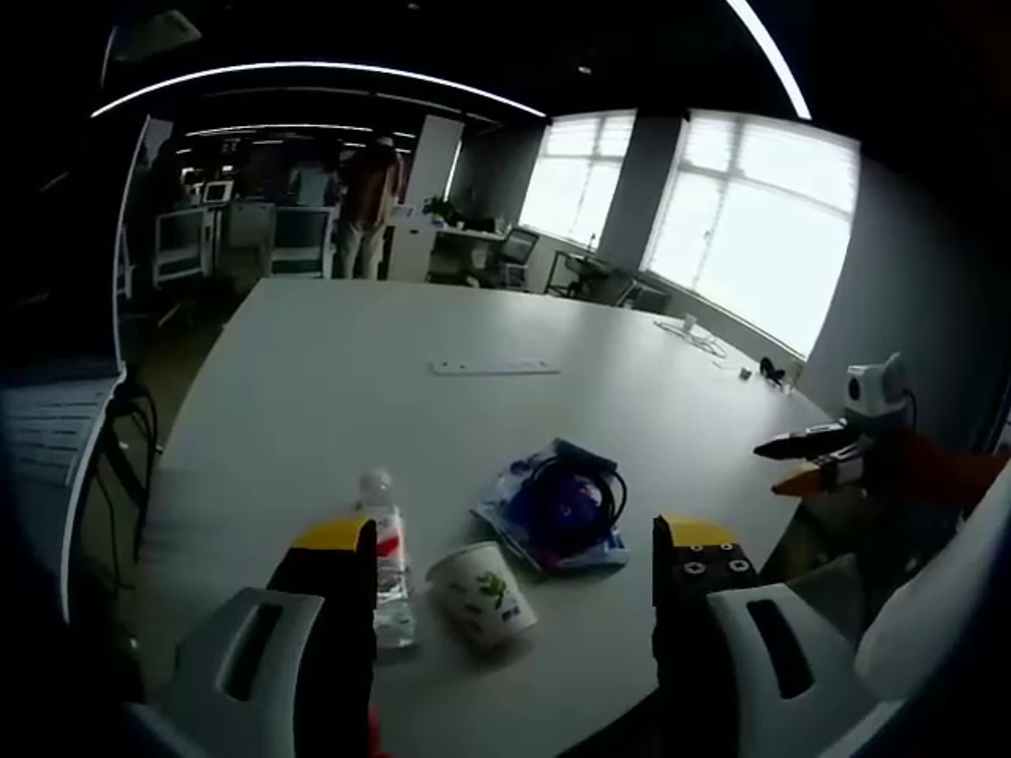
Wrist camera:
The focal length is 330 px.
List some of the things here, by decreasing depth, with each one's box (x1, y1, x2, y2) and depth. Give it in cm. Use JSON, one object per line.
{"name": "green potted plant", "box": [422, 196, 460, 226], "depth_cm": 332.7}
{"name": "office chair", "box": [466, 227, 539, 291], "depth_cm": 307.2}
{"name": "office chair", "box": [618, 280, 670, 314], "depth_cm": 247.0}
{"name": "white cable", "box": [654, 321, 727, 358], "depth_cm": 154.9}
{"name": "white power strip", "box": [430, 358, 561, 376], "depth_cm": 61.1}
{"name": "black cable", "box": [523, 456, 627, 556], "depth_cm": 36.0}
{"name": "blue plastic package", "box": [472, 439, 629, 573], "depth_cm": 34.9}
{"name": "white paper cup", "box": [427, 542, 537, 649], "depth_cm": 21.3}
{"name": "clear plastic bottle", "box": [359, 469, 415, 649], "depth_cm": 20.2}

